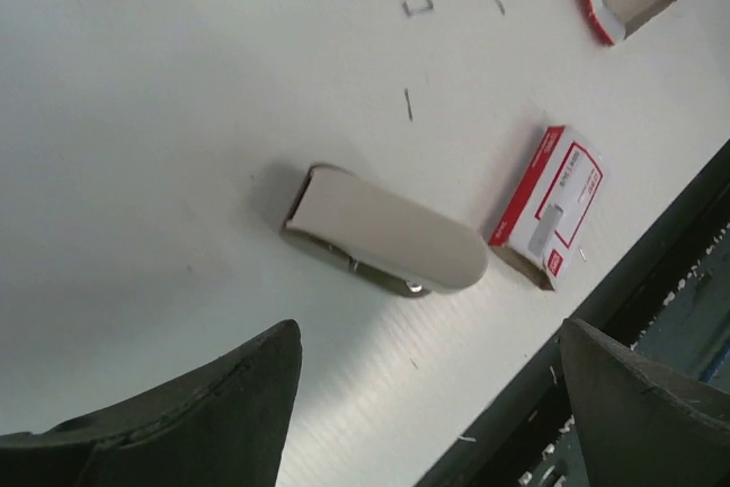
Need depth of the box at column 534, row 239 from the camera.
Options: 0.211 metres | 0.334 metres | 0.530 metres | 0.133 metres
0.211 metres
